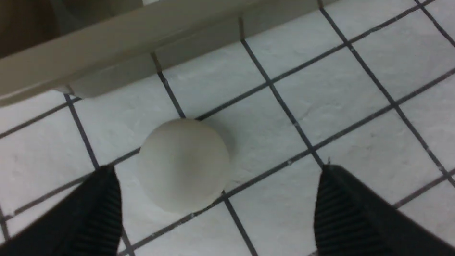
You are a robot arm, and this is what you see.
The table tennis ball at x=182, y=161 has a depth from the camera of 0.18 m.
The table tennis ball at x=182, y=161 measures 0.04 m across.
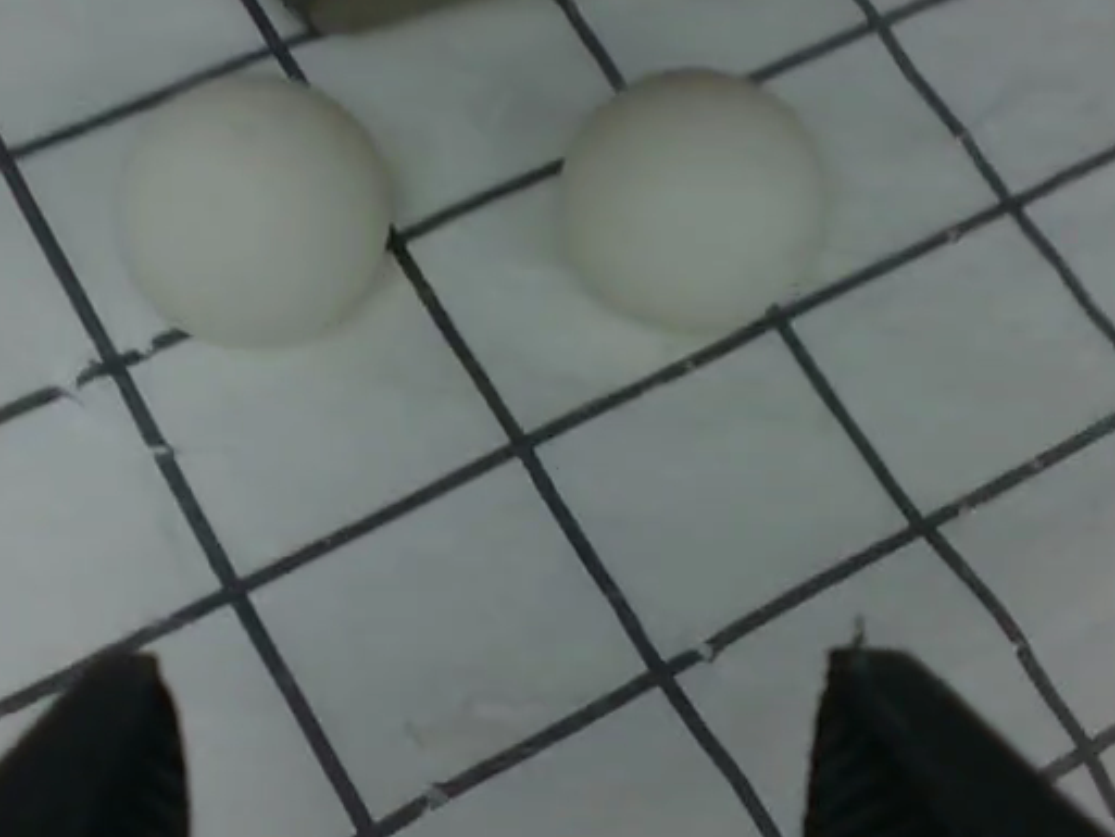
The table tennis ball at x=687, y=183 has a depth from the camera of 0.29 m.
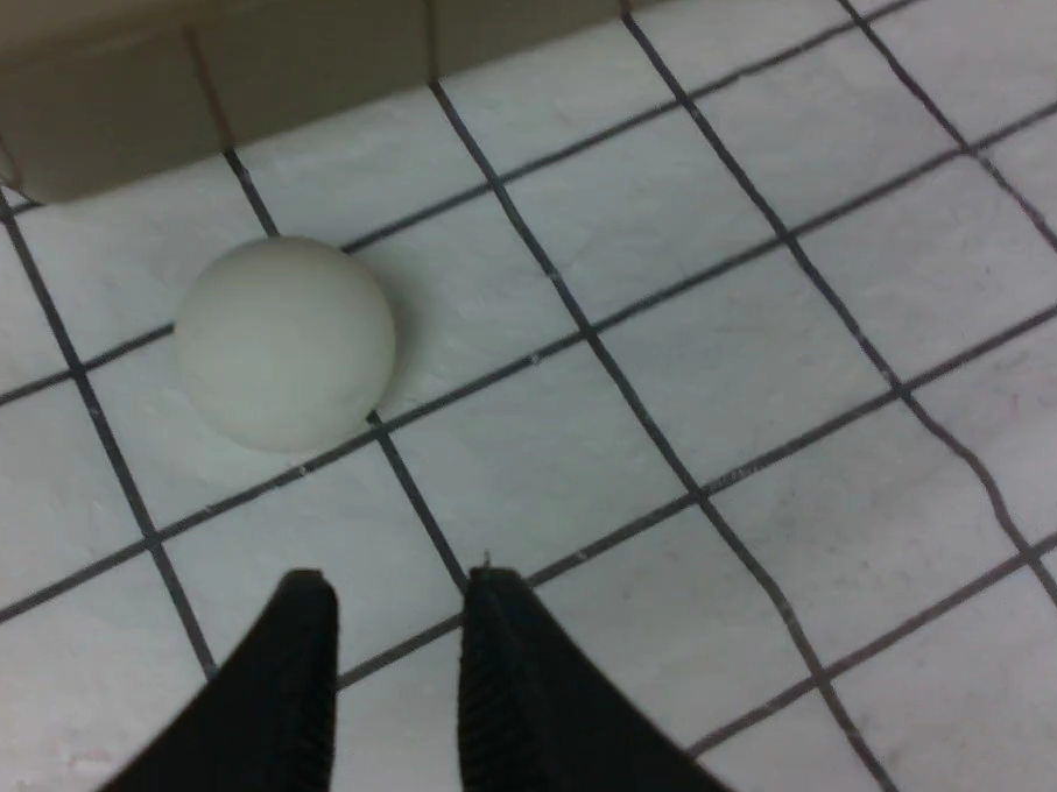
The table tennis ball has a depth from the camera of 0.18 m.
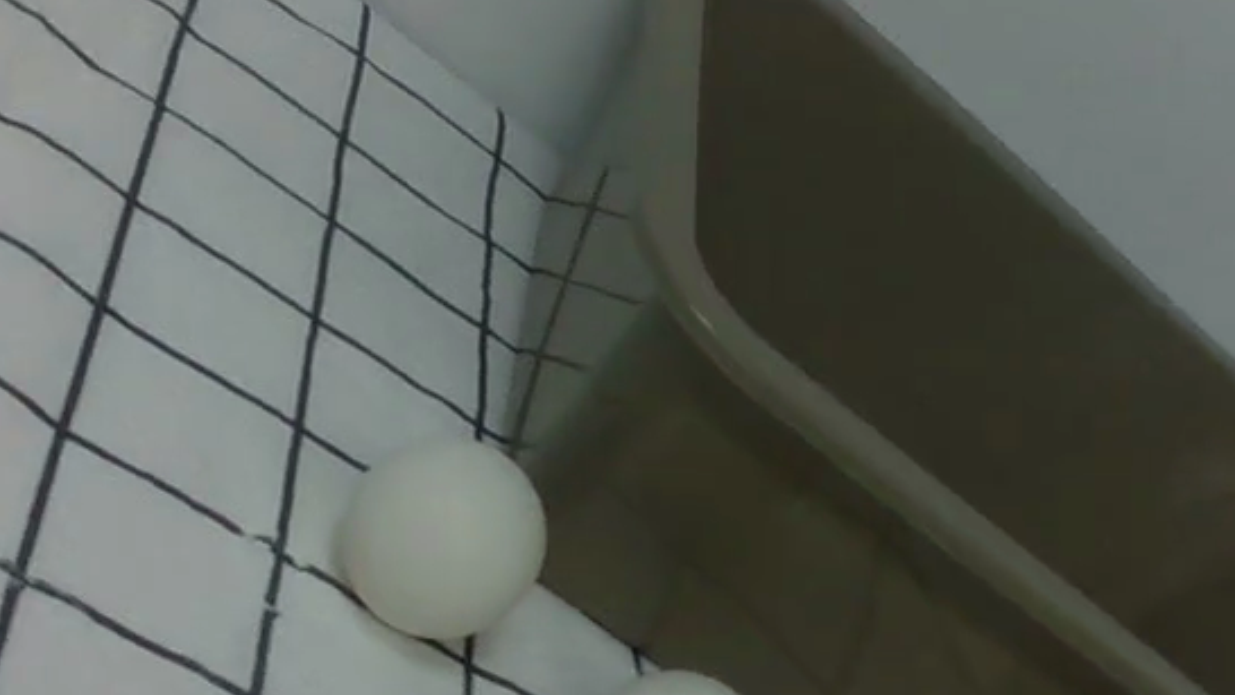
The table tennis ball at x=444, y=528 has a depth from the camera of 0.40 m.
